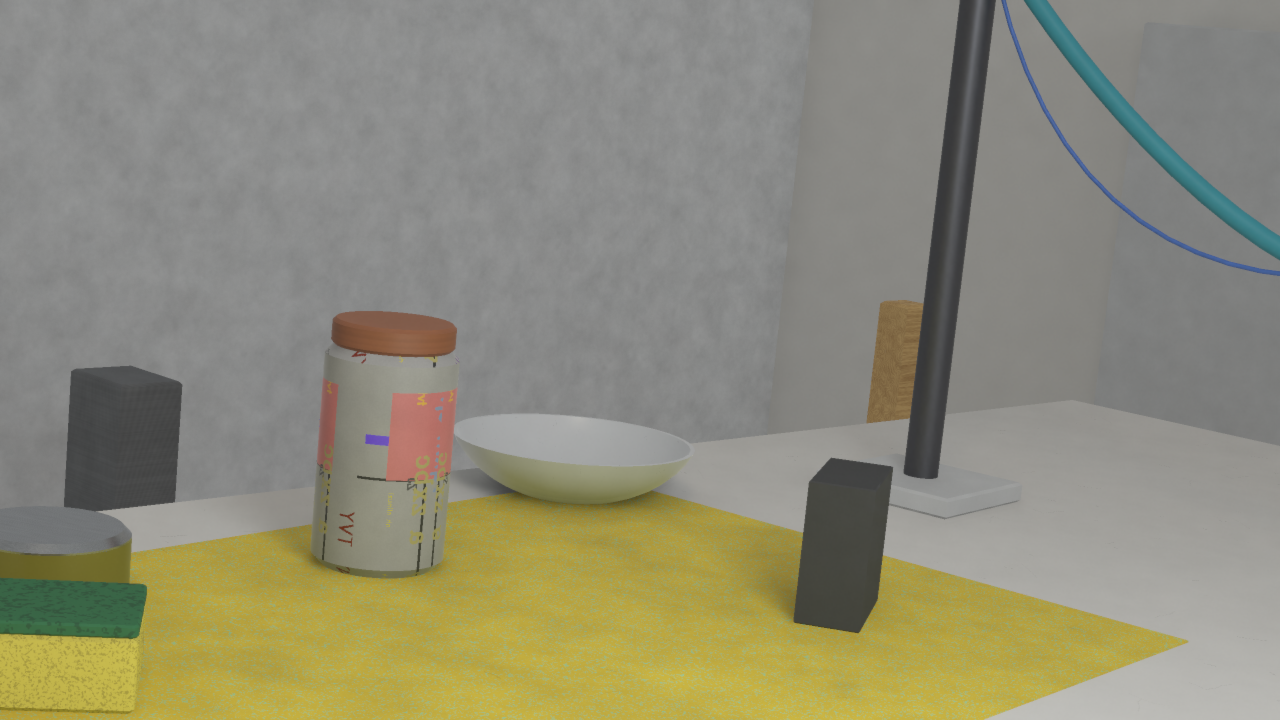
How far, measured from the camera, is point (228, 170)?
3691 millimetres

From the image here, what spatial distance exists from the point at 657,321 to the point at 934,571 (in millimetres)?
3224

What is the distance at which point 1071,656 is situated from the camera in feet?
3.675

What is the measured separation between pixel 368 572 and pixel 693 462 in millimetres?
452

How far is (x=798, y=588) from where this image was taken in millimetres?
1129

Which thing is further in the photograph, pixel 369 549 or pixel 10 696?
pixel 369 549

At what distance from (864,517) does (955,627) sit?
0.095 meters

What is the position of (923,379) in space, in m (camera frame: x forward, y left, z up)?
(1.483, -0.206, -0.014)

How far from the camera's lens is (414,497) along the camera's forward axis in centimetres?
113.4

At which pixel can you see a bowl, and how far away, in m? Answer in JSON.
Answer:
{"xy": [572, 448], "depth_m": 1.464}

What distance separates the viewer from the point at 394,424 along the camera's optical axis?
112.1 cm

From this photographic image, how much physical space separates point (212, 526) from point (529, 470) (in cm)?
21.3

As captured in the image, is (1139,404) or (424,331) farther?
(1139,404)

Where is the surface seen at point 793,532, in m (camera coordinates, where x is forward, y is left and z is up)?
(1.345, -0.101, -0.114)

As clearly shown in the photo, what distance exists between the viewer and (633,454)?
1451mm

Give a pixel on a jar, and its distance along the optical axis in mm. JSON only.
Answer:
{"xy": [385, 444], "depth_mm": 1122}

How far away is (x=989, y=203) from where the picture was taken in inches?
169.41

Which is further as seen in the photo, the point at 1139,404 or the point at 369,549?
the point at 1139,404

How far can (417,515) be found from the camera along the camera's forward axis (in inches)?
44.77
